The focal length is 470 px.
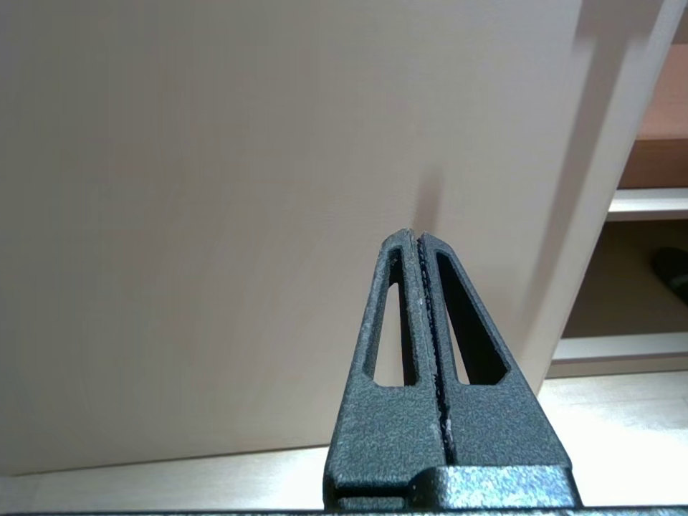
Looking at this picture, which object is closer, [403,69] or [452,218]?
[403,69]

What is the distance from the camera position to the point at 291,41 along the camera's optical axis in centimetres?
40.9

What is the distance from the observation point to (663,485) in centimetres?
77.1

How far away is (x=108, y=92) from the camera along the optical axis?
16.86 inches

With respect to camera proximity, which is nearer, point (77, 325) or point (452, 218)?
point (452, 218)

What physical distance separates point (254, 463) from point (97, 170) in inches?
22.78

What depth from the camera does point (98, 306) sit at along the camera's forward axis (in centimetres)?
59.2

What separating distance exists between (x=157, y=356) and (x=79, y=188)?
0.879 ft

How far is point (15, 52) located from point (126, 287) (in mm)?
268

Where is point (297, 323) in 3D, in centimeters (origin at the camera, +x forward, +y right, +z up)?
(63.5, -6.2, -8.9)

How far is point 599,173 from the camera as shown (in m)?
0.515

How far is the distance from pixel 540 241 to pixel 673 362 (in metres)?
0.607

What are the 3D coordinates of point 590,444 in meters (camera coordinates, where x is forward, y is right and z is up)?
(0.833, 0.464, -0.351)

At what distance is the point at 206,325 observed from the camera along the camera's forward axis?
2.050 feet

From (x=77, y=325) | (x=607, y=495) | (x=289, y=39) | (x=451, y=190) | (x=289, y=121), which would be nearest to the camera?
(x=289, y=39)

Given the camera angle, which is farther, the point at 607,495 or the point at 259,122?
the point at 607,495

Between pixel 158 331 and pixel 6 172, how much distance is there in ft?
0.827

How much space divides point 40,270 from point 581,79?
0.622 metres

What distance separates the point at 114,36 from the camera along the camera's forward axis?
1.309 feet

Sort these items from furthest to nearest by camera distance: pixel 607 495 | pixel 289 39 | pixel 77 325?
1. pixel 607 495
2. pixel 77 325
3. pixel 289 39

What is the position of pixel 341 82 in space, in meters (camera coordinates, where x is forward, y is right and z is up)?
(0.434, -0.002, 0.163)

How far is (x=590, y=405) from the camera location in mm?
887

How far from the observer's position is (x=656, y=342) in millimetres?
924
